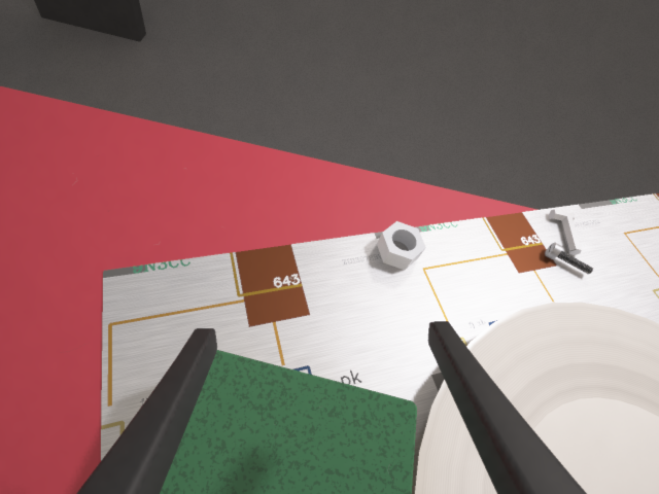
camera depth of the nut = 0.255 m
TCP approach distance the sponge = 0.015 m
claw tip to the bolt distance = 0.232 m
the nut left/right of gripper = Right
finger alignment to the sponge = 0.012 m to the left; 0.055 m down
lateral correction for the hex key = Right
